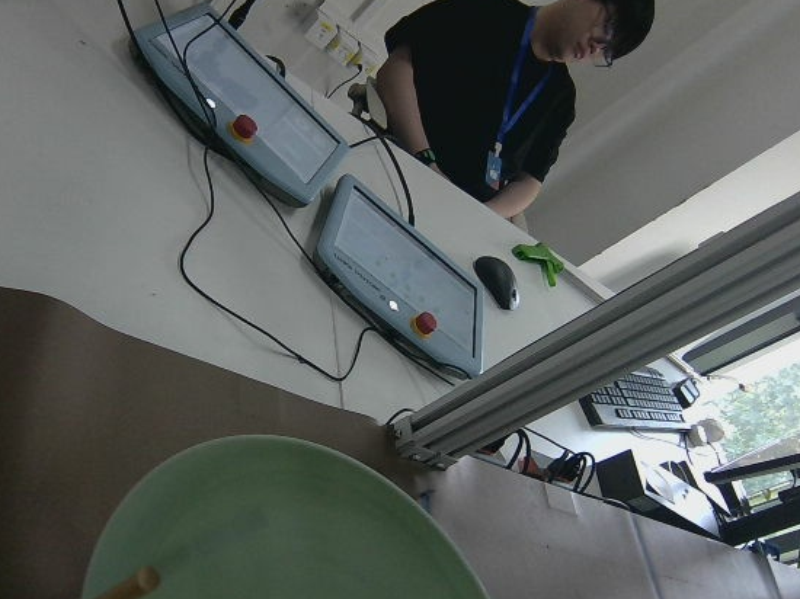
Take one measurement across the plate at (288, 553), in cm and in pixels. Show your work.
Real span ≈ 14.9 cm
Opposite edges: (96, 547), (454, 547)
Span in pixels = 454 - 96 = 358 px
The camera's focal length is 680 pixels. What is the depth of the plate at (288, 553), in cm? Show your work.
Distance = focal length · real span / span in pixels = 680 · 14.9 / 358 = 28.3 cm
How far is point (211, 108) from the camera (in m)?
0.83
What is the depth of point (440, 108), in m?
1.58
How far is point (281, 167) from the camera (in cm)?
87.8
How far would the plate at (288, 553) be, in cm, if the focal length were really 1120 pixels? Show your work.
Distance = focal length · real span / span in pixels = 1120 · 14.9 / 358 = 46.6 cm
